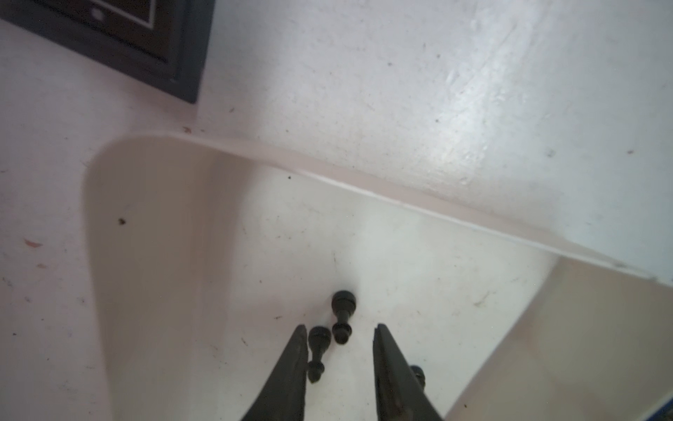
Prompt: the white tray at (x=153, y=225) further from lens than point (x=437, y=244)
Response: Nope.

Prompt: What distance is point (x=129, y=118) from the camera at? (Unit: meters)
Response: ~0.092m.

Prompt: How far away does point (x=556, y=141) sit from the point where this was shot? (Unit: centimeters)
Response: ~9.0cm.

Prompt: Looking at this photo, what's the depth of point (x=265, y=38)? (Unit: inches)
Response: ~3.2in.

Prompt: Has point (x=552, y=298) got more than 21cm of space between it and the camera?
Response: Nope.

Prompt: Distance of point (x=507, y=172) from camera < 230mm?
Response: Yep.

